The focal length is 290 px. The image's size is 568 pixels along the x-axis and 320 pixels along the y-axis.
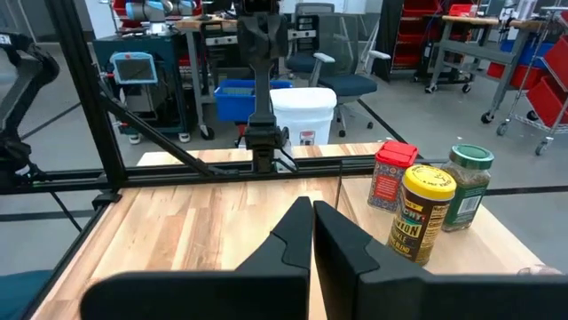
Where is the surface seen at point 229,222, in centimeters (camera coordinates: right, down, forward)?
(-11.8, 12.7, 60.5)

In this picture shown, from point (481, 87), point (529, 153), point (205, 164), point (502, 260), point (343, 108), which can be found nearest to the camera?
point (502, 260)

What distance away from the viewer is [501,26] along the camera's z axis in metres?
2.925

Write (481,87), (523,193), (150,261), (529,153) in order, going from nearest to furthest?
1. (150,261)
2. (523,193)
3. (529,153)
4. (481,87)

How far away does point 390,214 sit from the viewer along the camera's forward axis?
1.321ft

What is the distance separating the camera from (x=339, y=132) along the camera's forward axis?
2812 mm

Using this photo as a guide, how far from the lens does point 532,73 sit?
8.746 ft

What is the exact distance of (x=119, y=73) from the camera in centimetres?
228.5

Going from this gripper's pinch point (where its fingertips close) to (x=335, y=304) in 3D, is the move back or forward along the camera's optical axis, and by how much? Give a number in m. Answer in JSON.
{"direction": "back", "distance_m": 0.033}

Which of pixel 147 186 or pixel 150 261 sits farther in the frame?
pixel 147 186

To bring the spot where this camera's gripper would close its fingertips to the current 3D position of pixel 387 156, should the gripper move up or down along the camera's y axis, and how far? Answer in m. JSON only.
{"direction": "up", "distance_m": 0.027}

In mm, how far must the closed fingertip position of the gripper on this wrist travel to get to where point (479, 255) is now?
332

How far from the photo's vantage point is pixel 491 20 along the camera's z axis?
3154 mm

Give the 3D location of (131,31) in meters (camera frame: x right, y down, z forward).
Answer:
(-1.242, -1.059, 2.300)

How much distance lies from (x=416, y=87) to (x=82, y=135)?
169.19 inches

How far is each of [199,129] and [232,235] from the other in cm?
245.9

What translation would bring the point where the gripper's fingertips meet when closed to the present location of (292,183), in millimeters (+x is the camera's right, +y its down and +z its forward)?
(8, 35, 622)

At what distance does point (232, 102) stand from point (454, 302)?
2.147 m

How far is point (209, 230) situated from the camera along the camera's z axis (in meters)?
0.584

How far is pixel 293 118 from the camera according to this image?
1.768m

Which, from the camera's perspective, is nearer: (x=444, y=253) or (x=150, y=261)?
(x=444, y=253)

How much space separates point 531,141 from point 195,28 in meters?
3.174

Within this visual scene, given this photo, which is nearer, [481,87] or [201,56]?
[201,56]

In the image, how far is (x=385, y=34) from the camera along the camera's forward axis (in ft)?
14.289

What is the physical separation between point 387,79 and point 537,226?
10.910 ft

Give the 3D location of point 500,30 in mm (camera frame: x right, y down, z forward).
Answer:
(2283, -1400, 3017)

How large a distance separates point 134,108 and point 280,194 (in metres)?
2.422
